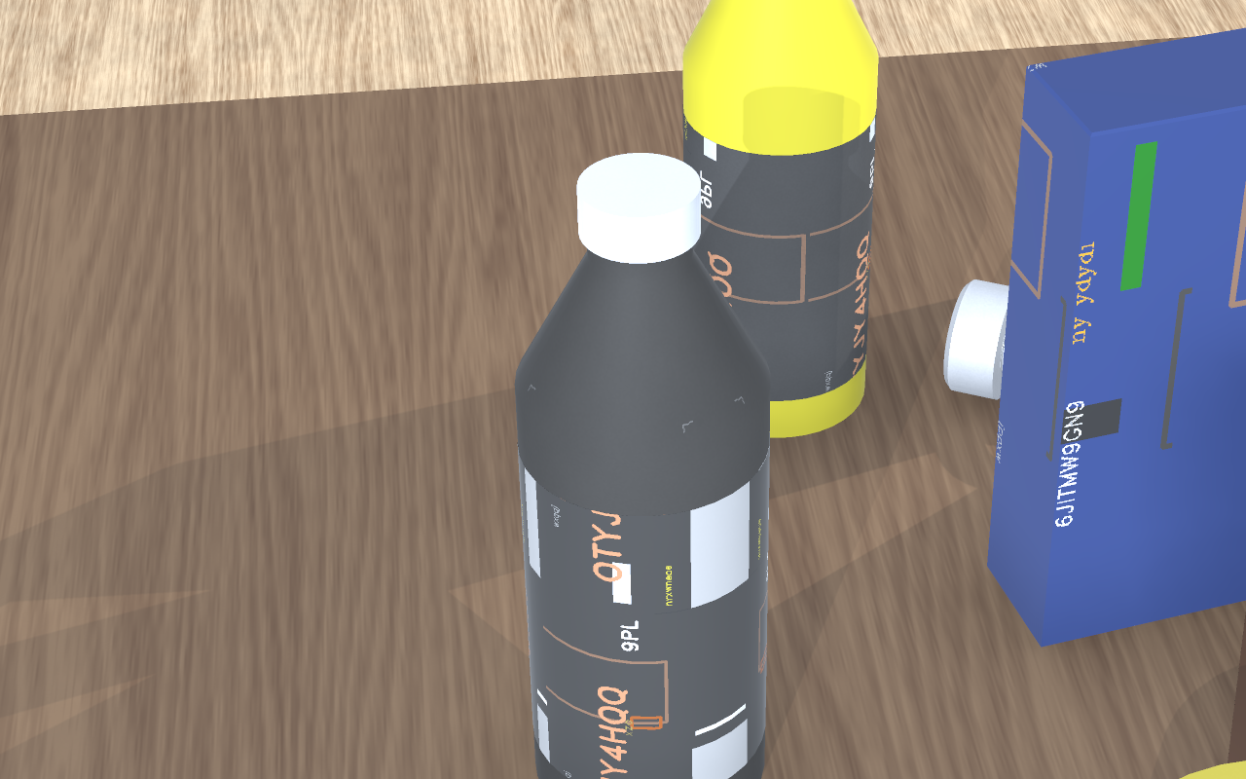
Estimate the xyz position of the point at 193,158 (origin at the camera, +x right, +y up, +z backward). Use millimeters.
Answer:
(-167, 90, -1017)

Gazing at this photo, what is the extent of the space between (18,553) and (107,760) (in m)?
0.103

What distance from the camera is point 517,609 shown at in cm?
79.4

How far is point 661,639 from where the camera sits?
2.206 feet

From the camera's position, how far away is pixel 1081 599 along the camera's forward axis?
76.6 cm

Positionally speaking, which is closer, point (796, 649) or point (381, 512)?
point (796, 649)

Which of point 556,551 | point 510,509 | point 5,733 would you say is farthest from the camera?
point 510,509

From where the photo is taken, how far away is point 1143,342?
2.349 feet

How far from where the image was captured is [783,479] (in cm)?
84.4

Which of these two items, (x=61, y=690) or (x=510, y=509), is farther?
(x=510, y=509)

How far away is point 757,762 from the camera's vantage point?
725 mm

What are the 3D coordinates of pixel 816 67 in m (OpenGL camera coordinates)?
(0.058, 0.097, -0.788)

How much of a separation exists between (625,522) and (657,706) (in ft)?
0.204

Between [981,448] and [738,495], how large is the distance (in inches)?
8.52

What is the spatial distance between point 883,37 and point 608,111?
1.699 meters

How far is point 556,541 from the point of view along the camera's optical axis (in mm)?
665

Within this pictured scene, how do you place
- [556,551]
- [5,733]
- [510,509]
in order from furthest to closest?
[510,509] → [5,733] → [556,551]

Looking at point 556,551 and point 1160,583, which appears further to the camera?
point 1160,583

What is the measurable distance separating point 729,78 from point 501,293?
0.173 meters

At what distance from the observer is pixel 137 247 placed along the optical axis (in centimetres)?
96.5

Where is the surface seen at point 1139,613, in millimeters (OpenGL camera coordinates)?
(154, -67, -777)

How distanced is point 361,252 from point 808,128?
226 mm

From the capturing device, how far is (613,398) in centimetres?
63.7
